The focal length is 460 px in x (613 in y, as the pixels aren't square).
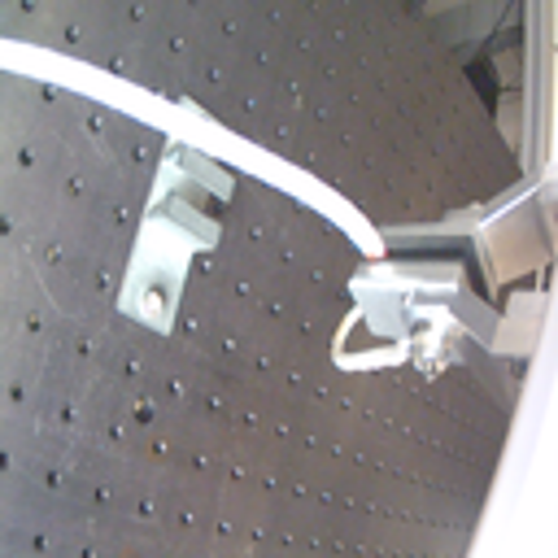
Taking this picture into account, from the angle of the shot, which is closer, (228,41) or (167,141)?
(167,141)

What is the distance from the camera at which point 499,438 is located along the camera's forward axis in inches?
17.99

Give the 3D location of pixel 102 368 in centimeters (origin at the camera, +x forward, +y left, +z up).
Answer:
(20.6, 8.2, -3.2)

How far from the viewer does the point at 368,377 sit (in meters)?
0.319

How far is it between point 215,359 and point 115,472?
7.0 centimetres

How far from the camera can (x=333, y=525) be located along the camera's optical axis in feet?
0.979

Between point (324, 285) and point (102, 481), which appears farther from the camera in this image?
point (324, 285)

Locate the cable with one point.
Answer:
(263, 159)

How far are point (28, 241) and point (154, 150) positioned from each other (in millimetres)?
72

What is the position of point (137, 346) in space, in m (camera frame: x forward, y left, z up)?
(0.217, 0.068, -0.025)

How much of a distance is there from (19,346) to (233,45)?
166mm

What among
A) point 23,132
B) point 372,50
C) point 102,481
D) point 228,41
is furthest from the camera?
point 372,50

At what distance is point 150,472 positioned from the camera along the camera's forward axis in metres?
0.220

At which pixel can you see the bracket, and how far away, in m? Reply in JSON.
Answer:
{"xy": [172, 228], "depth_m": 0.211}

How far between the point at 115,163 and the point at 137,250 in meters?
0.034

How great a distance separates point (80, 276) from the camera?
0.200m

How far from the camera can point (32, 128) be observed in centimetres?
18.5

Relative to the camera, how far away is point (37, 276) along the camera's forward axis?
0.187 m

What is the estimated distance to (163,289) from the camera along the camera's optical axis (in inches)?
8.78
